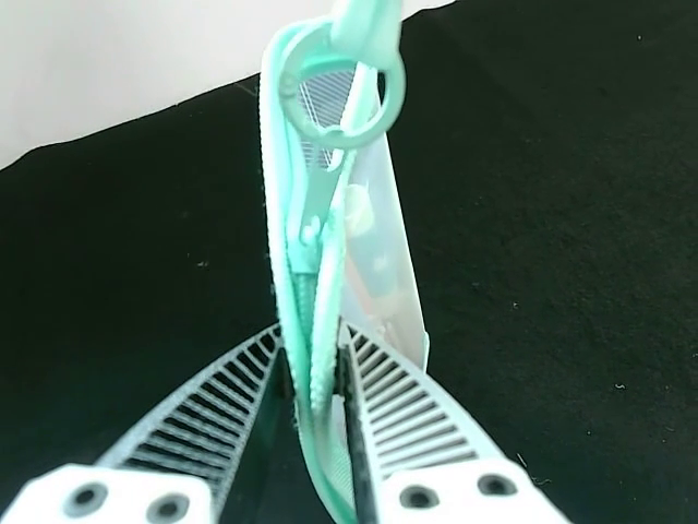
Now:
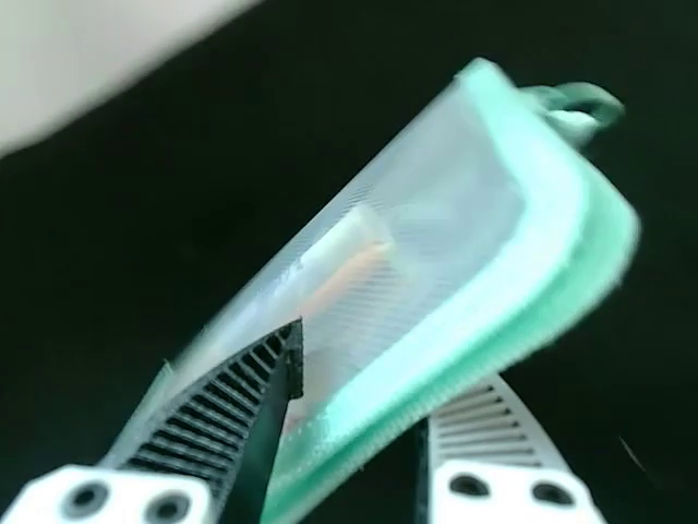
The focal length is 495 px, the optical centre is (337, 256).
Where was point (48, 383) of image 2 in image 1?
[63, 336]
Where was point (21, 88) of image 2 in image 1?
[56, 67]
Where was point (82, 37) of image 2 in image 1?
[121, 33]
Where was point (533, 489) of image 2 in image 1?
on the gripper
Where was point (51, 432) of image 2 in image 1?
[64, 378]
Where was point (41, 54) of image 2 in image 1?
[81, 40]
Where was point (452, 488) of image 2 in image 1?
on the gripper
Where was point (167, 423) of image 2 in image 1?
on the gripper
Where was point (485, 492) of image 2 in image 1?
on the gripper
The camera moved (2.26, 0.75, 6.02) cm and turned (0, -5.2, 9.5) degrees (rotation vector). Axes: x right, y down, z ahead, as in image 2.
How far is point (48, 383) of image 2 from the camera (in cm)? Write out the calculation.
Match in image 1: (63, 336)
Lens distortion: small
With the camera's turn undone = (63, 336) rotated by (0, 5.2, -9.5) degrees = (135, 371)
Disparity in x = 135 - 48 = 87 px
Pixels from centre = 135 - 337 = -202 px
Depth = (focal length × move right - pixels from centre × move ahead) / disparity = (495 × 2.26 - (-202) × 6.02) / 87 = (1118.7 - (-1216.04)) / 87 = 2334.74 / 87 = 26.8 cm
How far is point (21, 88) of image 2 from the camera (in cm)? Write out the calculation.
Match in image 1: (56, 67)
Lens distortion: small
With the camera's turn undone = (56, 67) rotated by (0, 5.2, -9.5) degrees = (87, 119)
Disparity in x = 87 - 21 = 66 px
Pixels from centre = 87 - 337 = -250 px
Depth = (focal length × move right - pixels from centre × move ahead) / disparity = (495 × 2.26 - (-250) × 6.02) / 66 = (1118.7 - (-1505)) / 66 = 2623.7 / 66 = 39.8 cm
